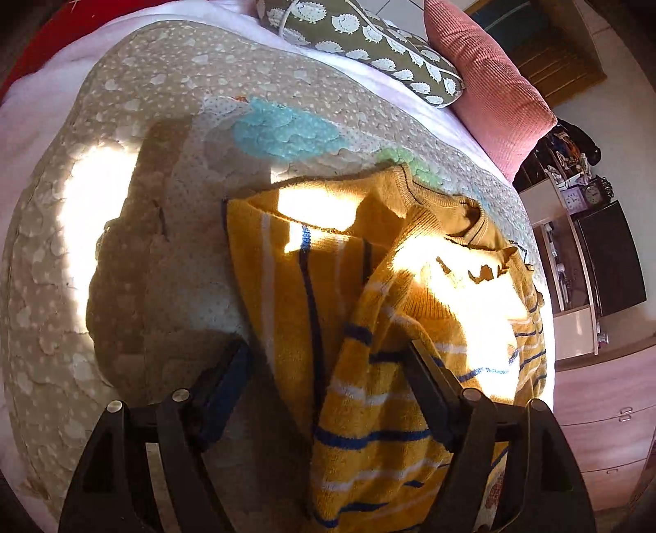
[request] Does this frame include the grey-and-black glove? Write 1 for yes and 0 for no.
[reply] 0
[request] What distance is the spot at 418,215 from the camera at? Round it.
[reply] Estimated at 13cm.
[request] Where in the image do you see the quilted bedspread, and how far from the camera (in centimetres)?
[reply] 143,163, 10cm
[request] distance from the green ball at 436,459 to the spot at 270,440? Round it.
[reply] I don't see a green ball.
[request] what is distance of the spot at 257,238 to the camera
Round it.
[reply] Roughly 12cm.
